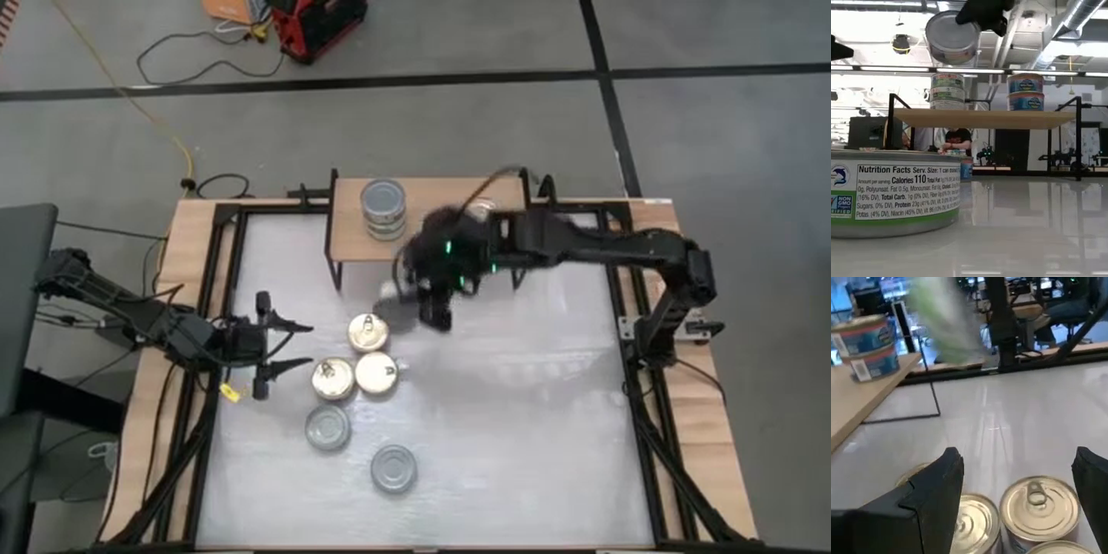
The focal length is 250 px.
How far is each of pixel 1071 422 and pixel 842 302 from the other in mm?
4438

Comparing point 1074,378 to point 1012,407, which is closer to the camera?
point 1012,407

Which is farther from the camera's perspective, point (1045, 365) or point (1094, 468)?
point (1045, 365)

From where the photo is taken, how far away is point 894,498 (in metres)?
0.066

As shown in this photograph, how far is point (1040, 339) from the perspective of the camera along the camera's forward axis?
234.7cm

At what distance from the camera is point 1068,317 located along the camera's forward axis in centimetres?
212.2

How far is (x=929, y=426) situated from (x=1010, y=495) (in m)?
0.309

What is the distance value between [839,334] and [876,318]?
0.187 ft

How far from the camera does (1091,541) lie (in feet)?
0.837

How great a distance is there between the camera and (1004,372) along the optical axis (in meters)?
0.734

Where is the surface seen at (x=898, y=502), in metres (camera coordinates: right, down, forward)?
(-0.017, 0.022, 0.063)

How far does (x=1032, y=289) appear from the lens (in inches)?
88.98

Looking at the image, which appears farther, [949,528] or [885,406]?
[885,406]

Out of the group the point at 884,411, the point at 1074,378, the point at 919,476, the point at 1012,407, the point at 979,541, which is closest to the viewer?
the point at 919,476

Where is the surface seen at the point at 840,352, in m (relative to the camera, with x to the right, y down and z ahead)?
(-0.190, -0.093, 0.390)

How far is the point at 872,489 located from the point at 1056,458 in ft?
0.974

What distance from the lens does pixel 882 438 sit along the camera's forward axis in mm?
549

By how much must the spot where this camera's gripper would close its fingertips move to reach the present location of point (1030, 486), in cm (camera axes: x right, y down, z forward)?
(5.1, 6.2, 17.8)

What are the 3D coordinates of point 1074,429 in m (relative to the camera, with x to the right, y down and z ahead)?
(0.190, 0.026, 0.433)

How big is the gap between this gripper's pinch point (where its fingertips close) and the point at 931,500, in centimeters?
5.0

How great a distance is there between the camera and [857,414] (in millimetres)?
307

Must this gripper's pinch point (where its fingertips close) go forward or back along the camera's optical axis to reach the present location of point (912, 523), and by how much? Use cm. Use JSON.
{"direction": "back", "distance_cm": 4.9}

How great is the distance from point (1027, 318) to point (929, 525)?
206.4 cm

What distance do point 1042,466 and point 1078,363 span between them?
44.0 cm

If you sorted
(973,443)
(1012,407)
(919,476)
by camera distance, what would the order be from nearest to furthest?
(919,476) < (973,443) < (1012,407)

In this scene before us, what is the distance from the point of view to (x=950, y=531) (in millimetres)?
87

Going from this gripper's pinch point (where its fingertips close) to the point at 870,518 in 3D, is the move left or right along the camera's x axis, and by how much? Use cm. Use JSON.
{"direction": "left", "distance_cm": 3.8}
